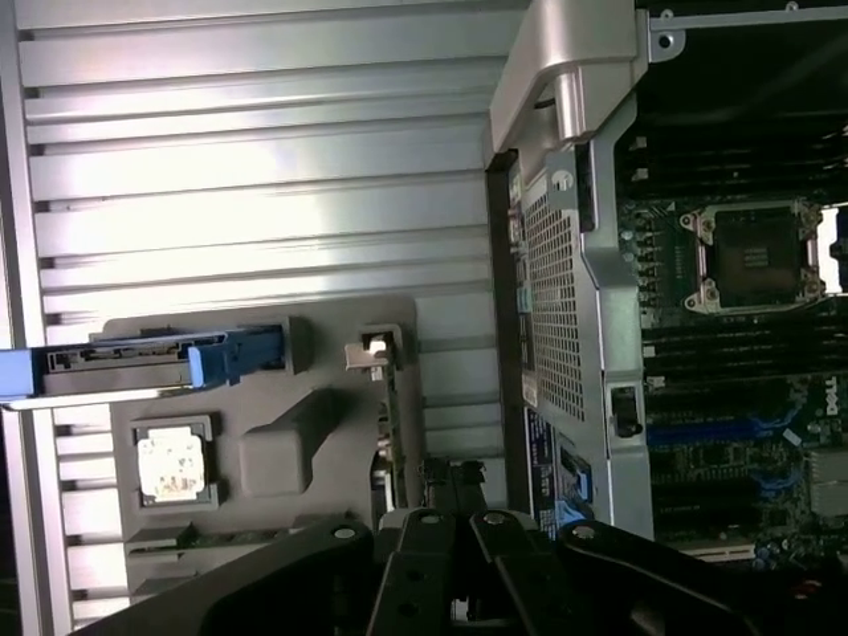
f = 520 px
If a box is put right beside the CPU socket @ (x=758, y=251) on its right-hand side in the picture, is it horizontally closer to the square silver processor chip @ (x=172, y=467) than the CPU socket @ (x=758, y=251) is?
no
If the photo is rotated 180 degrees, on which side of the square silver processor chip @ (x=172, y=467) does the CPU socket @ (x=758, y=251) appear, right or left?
left
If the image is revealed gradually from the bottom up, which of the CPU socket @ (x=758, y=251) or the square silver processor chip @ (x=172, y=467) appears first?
the square silver processor chip
